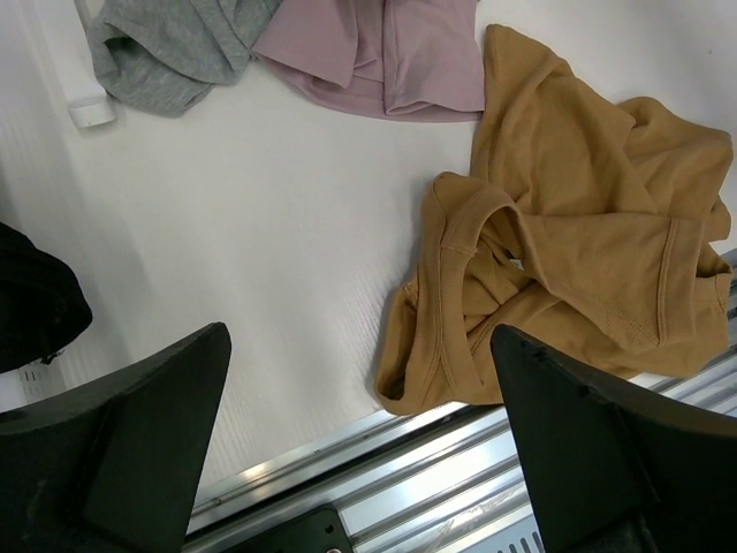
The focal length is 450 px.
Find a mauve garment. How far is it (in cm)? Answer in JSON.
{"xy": [400, 60], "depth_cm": 38.2}
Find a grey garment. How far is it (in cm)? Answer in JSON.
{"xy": [162, 52], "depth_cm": 34.1}
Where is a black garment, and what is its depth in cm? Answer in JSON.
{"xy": [44, 310], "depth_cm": 25.3}
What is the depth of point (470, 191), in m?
0.335
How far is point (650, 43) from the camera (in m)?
0.434
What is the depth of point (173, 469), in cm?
10.8
